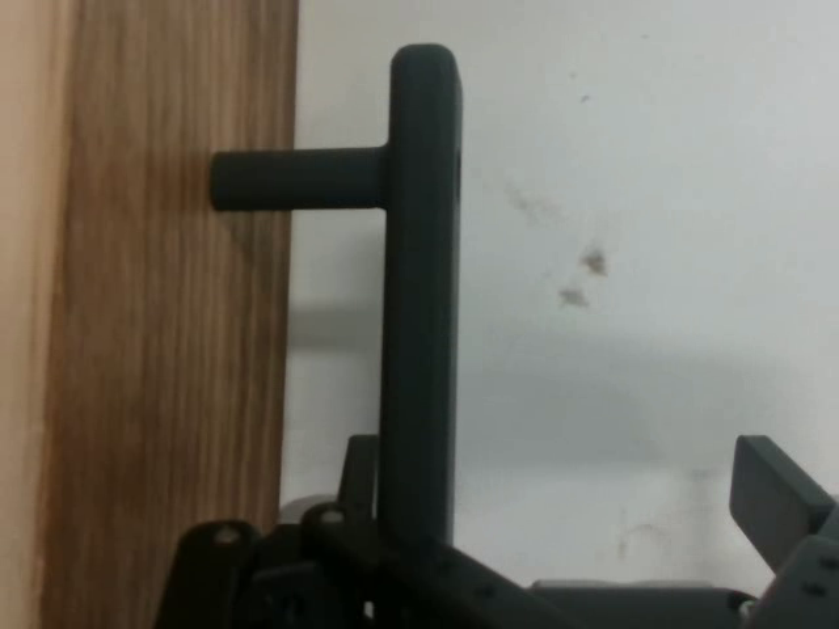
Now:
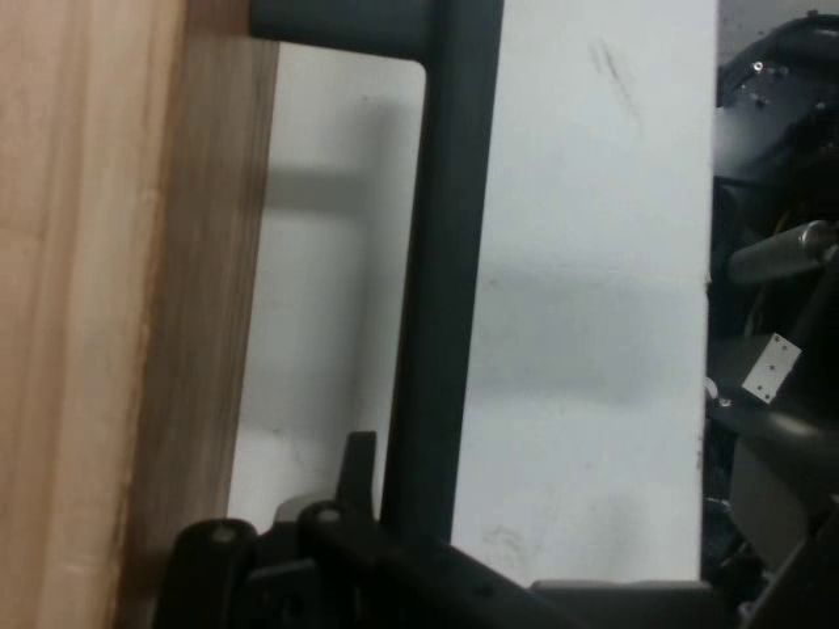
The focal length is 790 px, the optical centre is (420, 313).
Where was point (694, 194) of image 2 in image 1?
out of view
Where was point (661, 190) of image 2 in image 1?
out of view
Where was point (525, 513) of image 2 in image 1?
out of view
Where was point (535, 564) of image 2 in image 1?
out of view
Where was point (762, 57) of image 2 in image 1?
out of view
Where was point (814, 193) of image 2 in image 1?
out of view
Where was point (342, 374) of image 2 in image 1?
out of view
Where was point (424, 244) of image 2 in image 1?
moved
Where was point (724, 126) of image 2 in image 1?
out of view
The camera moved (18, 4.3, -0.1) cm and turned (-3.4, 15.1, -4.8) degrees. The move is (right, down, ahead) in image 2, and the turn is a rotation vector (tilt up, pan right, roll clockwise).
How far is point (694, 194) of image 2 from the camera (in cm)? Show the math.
Same point in image 1: out of view, so can't triangulate
Depth by eye ≈ 25.7 cm
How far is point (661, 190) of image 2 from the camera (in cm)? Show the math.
Same point in image 1: out of view, so can't triangulate
Depth by eye ≈ 25.6 cm
